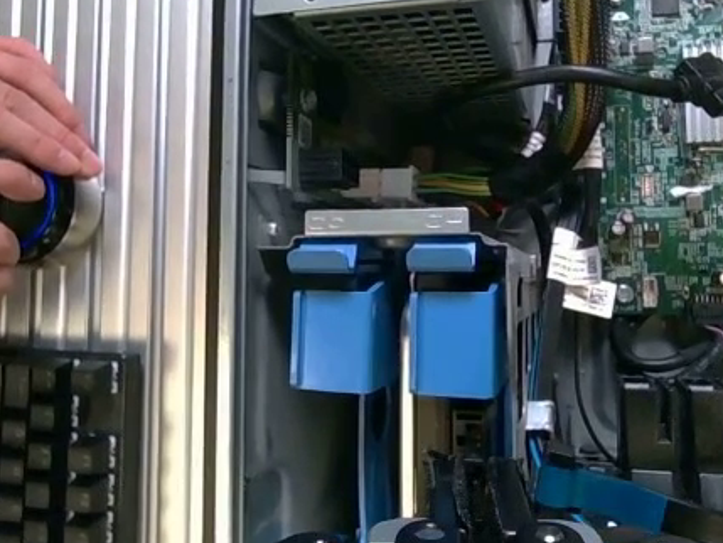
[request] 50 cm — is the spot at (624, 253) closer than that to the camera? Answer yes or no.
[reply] Yes
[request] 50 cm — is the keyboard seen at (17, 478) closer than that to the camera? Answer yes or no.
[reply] Yes
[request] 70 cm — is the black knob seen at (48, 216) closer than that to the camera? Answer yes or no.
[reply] Yes
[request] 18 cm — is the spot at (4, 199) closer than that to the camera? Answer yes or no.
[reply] No
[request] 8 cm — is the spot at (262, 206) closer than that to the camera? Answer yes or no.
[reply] No
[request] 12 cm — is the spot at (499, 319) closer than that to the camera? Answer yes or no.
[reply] No
